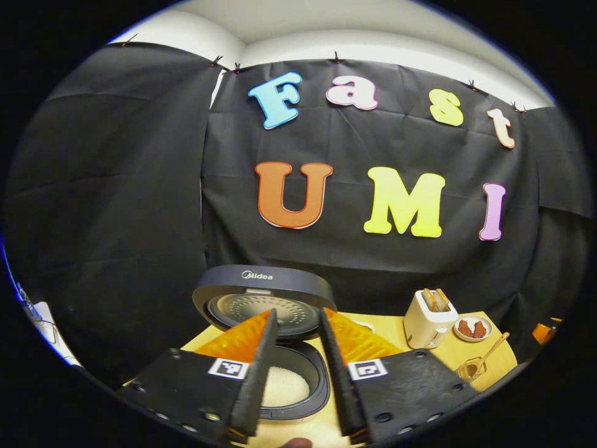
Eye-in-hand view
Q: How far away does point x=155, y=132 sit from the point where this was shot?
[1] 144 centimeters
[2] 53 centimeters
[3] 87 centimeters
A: [2] 53 centimeters
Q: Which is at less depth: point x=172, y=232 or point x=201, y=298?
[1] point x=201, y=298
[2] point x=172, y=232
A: [1] point x=201, y=298
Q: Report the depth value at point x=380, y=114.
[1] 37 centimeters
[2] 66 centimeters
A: [2] 66 centimeters
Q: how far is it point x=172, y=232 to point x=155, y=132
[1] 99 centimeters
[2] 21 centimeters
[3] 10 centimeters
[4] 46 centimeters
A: [4] 46 centimeters
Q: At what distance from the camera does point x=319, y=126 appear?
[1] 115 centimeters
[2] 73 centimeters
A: [2] 73 centimeters
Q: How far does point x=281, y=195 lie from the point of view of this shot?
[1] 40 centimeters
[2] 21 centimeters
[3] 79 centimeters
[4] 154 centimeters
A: [3] 79 centimeters
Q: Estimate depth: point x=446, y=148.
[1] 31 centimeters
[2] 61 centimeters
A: [2] 61 centimeters
